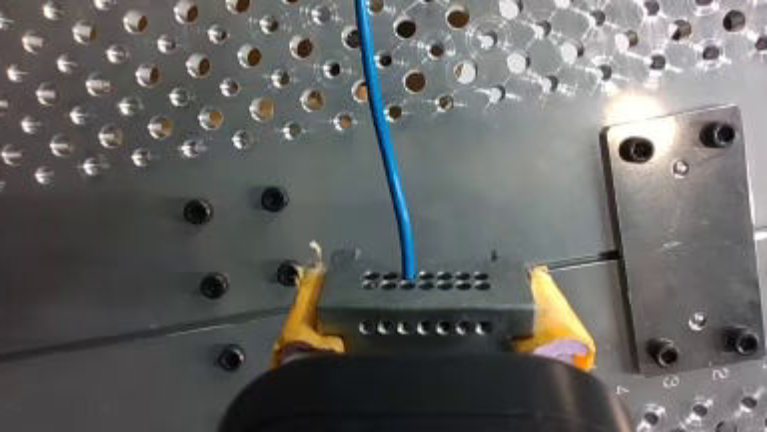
Quick check: width of the black plate (cm)?
=> 4.9
What's the length of the vector from the black connector at (424, 303) to the black plate at (682, 243) (cm)?
=> 15.6
What's the overall length of the black plate (cm)?
=> 9.9
What's nearer the camera in this picture, the black plate or the black connector?
=> black connector
